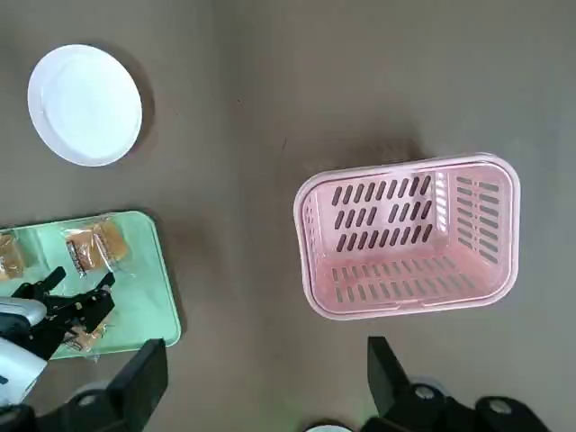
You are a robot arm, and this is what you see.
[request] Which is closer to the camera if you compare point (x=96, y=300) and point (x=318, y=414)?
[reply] Looks like point (x=96, y=300).
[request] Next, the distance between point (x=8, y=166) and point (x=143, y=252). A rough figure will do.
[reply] Best guess: 27 cm.
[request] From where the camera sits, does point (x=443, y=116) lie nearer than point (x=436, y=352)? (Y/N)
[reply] Y
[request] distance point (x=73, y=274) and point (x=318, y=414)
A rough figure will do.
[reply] It comes to 54 cm.
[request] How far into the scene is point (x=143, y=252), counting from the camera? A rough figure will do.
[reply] It's roughly 62 cm from the lens.
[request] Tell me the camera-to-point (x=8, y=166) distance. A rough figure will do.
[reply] The camera is 60 cm from point (x=8, y=166).
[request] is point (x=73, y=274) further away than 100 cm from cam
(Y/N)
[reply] N
